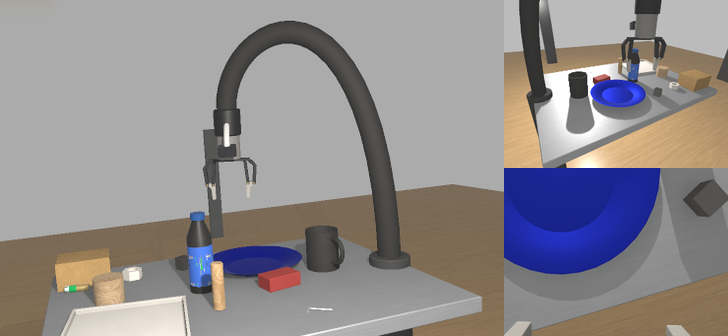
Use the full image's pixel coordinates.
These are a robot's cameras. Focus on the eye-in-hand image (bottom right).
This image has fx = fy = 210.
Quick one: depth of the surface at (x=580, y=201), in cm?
24.5 cm
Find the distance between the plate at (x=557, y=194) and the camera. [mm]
241 mm
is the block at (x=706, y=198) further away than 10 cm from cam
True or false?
true
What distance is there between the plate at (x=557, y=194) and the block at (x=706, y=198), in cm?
16.6 cm
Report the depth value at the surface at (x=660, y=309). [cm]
112.4 cm
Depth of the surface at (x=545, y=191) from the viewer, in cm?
23.9 cm
